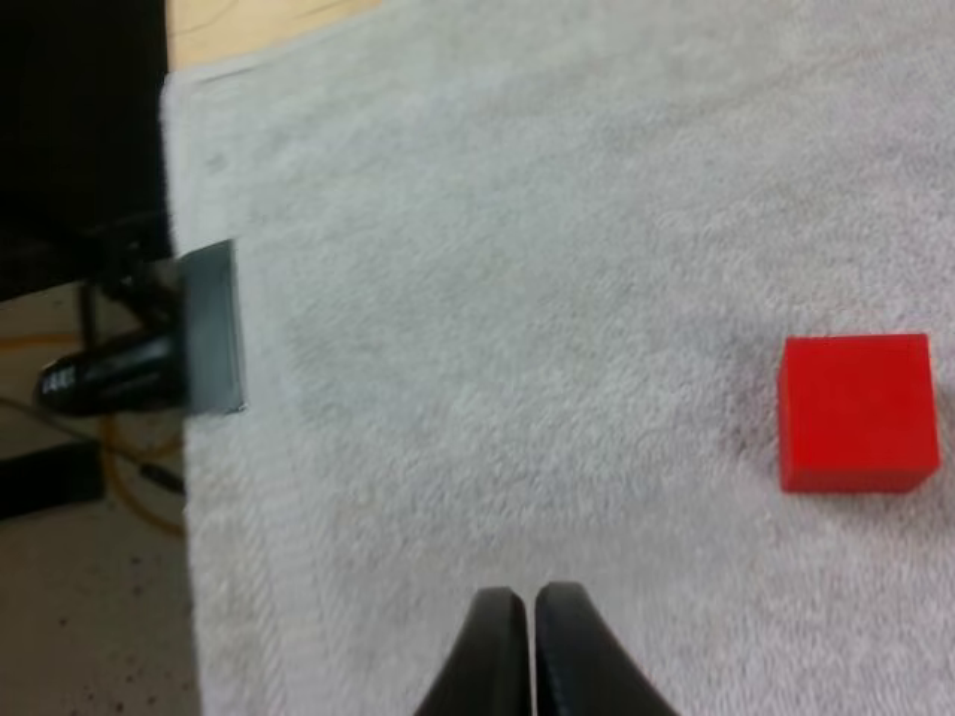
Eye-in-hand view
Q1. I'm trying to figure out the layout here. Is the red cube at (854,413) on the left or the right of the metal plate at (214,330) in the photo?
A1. right

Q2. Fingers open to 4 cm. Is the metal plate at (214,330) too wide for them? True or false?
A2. false

